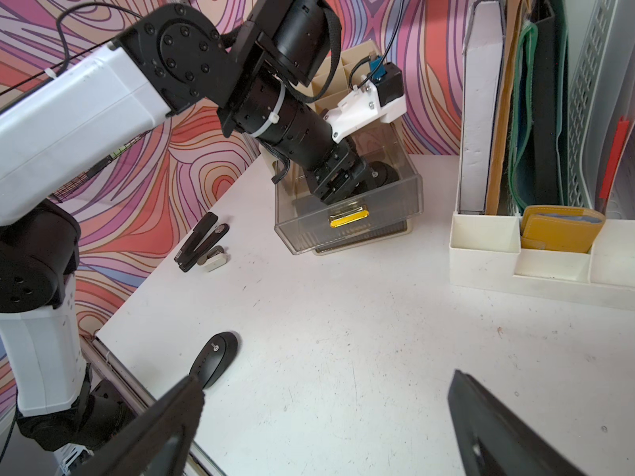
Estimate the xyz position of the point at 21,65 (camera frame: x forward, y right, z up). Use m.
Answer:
(0.535, -0.565, 0.309)

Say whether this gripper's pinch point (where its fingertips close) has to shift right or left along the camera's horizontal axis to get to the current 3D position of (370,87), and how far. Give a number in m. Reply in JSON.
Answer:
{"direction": "right", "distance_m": 0.054}

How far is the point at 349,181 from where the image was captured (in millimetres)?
319

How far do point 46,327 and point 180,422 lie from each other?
0.369 m

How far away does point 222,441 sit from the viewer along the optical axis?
0.409 m

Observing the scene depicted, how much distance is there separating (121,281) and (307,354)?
1.925ft

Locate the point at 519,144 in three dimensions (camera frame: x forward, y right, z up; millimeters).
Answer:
(321, 253, 109)

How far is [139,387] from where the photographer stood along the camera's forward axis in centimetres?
52.8

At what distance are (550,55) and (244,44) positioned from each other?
286 mm

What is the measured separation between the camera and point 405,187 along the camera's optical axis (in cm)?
32.6

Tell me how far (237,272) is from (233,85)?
18.14 inches

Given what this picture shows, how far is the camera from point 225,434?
414mm

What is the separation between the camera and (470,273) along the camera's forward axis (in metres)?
0.403

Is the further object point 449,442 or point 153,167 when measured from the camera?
point 153,167

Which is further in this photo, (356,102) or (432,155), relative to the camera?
(432,155)

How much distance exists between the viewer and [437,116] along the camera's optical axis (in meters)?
0.615

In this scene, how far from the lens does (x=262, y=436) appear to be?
1.295 ft

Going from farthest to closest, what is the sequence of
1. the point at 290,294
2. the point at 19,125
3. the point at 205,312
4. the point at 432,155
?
1. the point at 432,155
2. the point at 205,312
3. the point at 290,294
4. the point at 19,125

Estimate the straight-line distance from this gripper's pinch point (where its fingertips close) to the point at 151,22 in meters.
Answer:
0.258

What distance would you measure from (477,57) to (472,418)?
15.70 inches

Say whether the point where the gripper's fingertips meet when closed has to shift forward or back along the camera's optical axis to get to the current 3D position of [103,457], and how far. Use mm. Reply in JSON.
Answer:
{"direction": "back", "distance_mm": 32}

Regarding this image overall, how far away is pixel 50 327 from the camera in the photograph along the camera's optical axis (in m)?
0.329

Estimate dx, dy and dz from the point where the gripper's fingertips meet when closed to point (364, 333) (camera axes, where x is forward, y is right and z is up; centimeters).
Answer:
(34.3, 7.2, -9.7)

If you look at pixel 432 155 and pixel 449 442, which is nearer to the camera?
pixel 449 442

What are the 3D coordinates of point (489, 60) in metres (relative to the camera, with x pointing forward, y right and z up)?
(0.327, 0.219, 0.210)

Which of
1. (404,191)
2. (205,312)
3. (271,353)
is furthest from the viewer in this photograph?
(205,312)

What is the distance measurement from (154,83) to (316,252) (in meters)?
0.404
